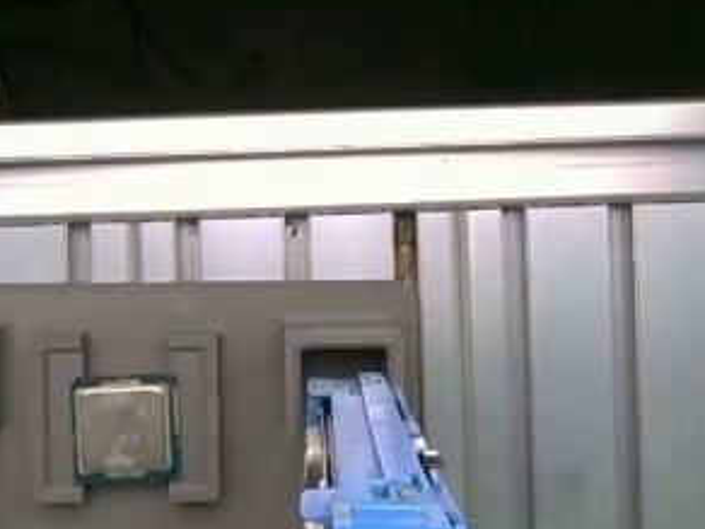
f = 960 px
Of the point at [428, 230] and the point at [264, 32], nearest the camera position is the point at [428, 230].
From where the picture was taken, the point at [571, 317] is about 35.8 centimeters away.
Going straight from the point at [264, 32] to the point at [674, 399] covers 91.2 centimeters.
Between the point at [602, 80] and the point at [674, 399], the one more in the foreground is the point at [674, 399].
Looking through the camera, the point at [18, 27] is about 116.4 centimeters away.
Looking through the camera, the point at [599, 64] is about 119.9 centimeters away.
The point at [571, 317] lies at a distance from the point at [602, 80] of about 91.0 centimeters.
The distance from the point at [599, 64] to the point at [428, 230] is 92.4 centimeters.
